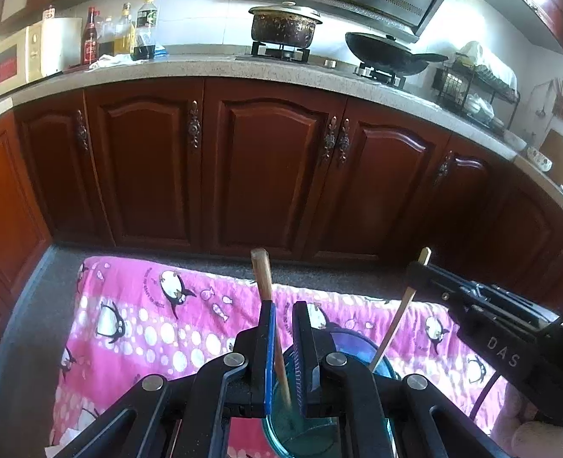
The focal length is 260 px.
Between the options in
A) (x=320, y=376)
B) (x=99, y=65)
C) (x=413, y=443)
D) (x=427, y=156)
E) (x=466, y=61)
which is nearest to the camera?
(x=413, y=443)

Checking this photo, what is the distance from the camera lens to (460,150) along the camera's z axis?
0.763 m

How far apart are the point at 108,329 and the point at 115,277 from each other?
0.074 meters

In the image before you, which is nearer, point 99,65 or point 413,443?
point 413,443

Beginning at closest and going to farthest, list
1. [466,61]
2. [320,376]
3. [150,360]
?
[320,376]
[150,360]
[466,61]

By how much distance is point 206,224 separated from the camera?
0.926 m

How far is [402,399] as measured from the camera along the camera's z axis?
60mm

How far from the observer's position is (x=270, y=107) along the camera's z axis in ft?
2.230

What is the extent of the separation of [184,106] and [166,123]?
76 millimetres

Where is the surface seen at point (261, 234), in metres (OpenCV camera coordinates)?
(-0.074, 0.021, 0.976)

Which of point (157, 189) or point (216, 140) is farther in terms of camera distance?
point (157, 189)

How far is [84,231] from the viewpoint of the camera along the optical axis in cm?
88.6

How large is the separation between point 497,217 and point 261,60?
107.9 centimetres

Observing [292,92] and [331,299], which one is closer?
[331,299]

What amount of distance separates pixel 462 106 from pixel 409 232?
71.2 centimetres

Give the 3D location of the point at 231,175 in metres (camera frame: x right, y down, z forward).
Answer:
(-0.156, -0.169, 0.812)

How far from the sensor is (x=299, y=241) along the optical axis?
1.006 m

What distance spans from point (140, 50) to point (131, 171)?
0.439 metres

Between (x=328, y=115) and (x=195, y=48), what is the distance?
75.2 centimetres

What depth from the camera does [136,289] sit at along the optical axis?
302mm

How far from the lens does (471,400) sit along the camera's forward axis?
0.271m

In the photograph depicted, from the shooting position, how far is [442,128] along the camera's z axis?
0.711 meters

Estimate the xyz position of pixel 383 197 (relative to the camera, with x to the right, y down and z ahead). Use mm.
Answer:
(363, -117, 887)
